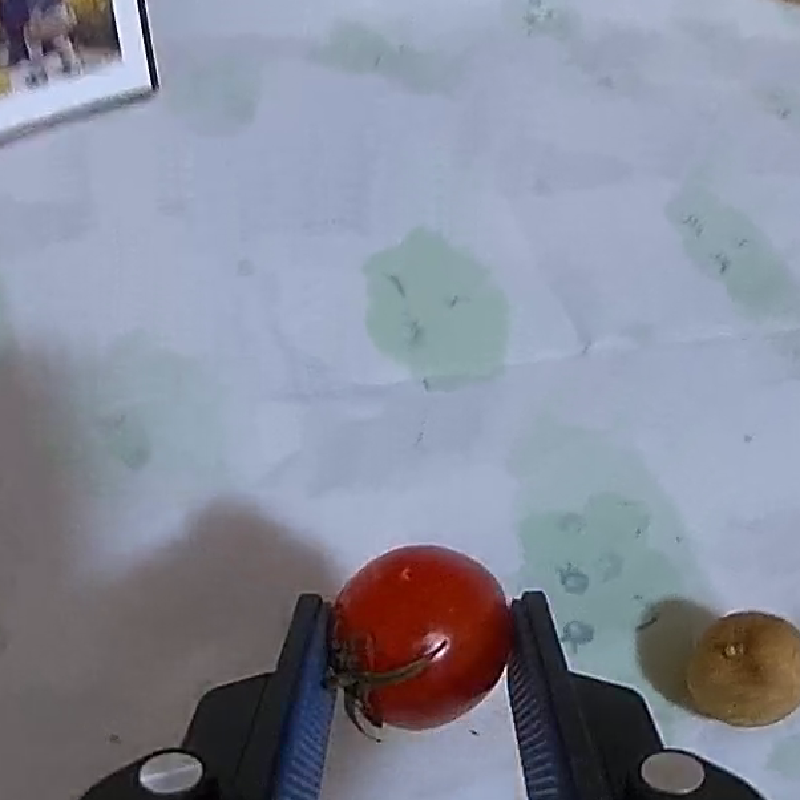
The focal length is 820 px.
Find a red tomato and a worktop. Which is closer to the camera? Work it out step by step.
Red tomato: pixel (424, 637), depth ≈ 10.7 cm
Worktop: pixel (298, 278), depth ≈ 25.5 cm
Depths: 10.7 < 25.5
Closer: red tomato
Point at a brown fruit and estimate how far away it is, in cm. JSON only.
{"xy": [750, 670], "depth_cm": 15.5}
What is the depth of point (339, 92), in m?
0.34
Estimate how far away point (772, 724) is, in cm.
16.8
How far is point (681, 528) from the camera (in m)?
0.20
